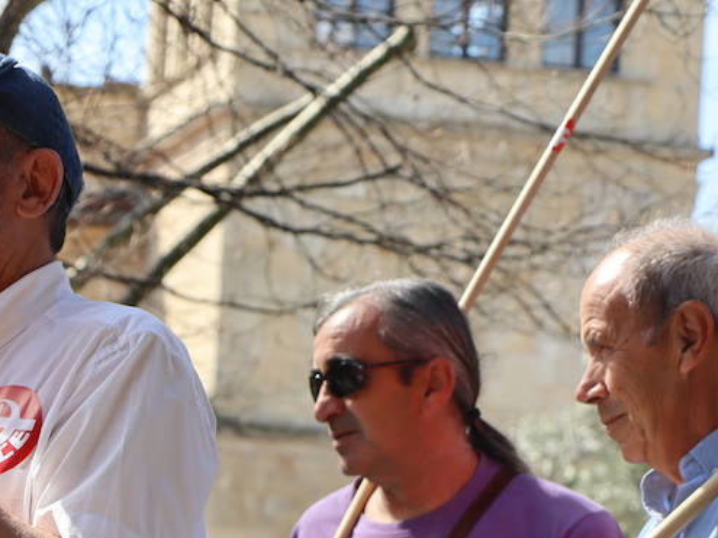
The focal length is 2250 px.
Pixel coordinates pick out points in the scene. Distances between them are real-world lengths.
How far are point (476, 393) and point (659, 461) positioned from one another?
1.14 metres

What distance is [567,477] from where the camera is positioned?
2417 centimetres

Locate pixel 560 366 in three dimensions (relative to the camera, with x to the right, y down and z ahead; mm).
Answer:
(2775, 1340, 31061)

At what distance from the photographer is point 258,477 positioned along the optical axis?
99.4 ft

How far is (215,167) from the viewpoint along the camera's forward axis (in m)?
10.4

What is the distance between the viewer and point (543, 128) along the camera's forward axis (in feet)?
33.4

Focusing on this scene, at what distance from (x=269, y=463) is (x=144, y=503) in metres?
27.4

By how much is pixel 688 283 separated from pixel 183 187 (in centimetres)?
594

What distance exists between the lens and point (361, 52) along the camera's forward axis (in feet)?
37.3

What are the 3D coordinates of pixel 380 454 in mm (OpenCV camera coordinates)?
(45, 384, 4657)

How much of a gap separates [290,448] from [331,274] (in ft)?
62.6

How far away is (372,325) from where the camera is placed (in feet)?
15.6

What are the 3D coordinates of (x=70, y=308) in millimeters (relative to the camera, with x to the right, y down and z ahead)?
(-430, 58, 3347)

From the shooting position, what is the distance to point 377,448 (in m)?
4.66

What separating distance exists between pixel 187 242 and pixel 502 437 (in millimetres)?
5730

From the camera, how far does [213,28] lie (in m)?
10.9

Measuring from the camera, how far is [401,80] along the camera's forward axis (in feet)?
64.2
